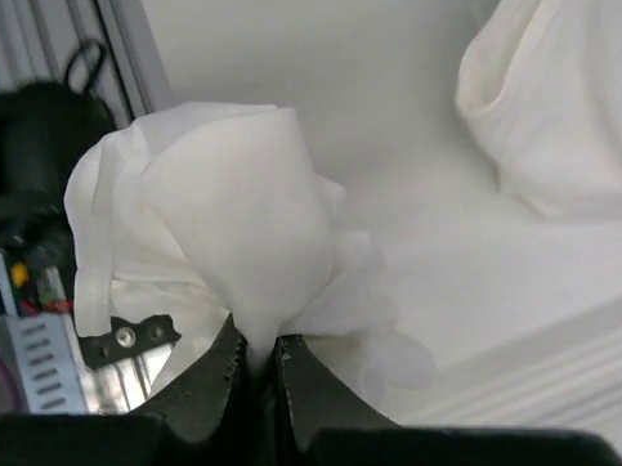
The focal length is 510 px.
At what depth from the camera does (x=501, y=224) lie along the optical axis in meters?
0.38

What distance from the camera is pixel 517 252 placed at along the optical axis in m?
0.37

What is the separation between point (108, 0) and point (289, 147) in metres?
0.38

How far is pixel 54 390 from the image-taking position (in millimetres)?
339

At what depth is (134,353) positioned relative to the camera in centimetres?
34.3

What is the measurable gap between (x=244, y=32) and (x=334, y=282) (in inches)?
13.09

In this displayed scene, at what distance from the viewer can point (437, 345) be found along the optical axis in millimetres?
357

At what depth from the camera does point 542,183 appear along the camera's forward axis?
343 millimetres

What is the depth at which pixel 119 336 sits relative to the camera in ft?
1.12

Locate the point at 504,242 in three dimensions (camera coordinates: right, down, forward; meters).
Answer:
(0.139, 0.007, 0.374)

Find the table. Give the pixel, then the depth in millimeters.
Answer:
[442, 258], 370 millimeters

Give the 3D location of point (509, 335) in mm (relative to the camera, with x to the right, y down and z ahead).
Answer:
(138, 72, 360)

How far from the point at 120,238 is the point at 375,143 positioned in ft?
0.90

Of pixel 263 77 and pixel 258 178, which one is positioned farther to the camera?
pixel 263 77

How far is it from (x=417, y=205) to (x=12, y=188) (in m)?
0.27

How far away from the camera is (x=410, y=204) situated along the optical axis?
0.38 m

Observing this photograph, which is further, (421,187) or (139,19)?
(139,19)

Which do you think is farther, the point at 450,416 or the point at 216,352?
the point at 450,416
